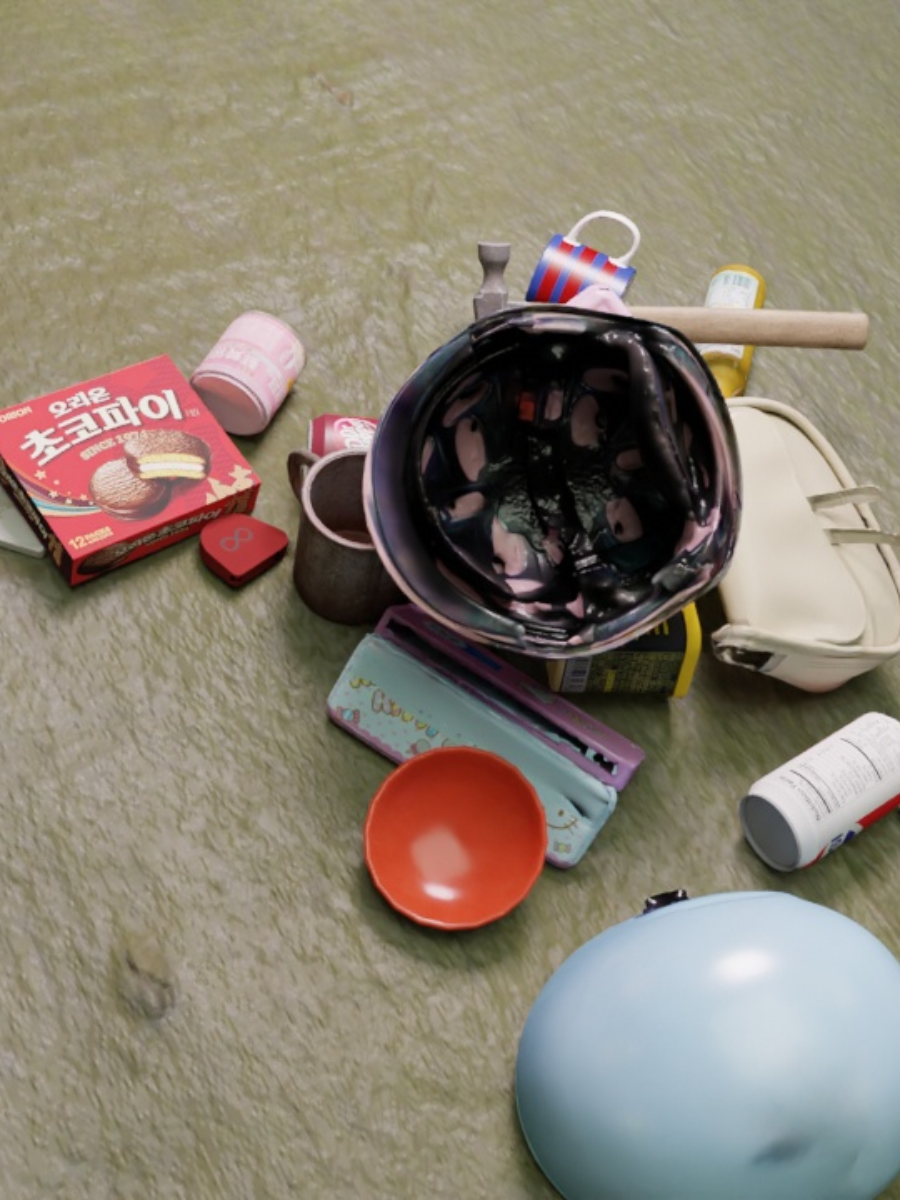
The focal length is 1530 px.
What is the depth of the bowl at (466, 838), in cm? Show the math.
Edge pixels: (363, 838), (548, 838)
True size: about 12.5 cm
Size in the image = 548 - 363 = 185 px
Distance = focal length * true size / size in the image = 1530 * 12.5 / 185 = 103.4 cm
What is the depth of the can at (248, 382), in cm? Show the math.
Edge pixels: (288, 324), (215, 418)
True size: about 9.3 cm
Size in the image = sqrt((288 - 215)^2 + (418 - 324)^2) = 119 px
Distance = focal length * true size / size in the image = 1530 * 9.3 / 119 = 119.6 cm
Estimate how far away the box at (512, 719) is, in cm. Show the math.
Edge pixels: (354, 649), (610, 817)
True size: about 21.9 cm
Size in the image = sqrt((610 - 354)^2 + (817 - 649)^2) = 306 px
Distance = focal length * true size / size in the image = 1530 * 21.9 / 306 = 109.5 cm
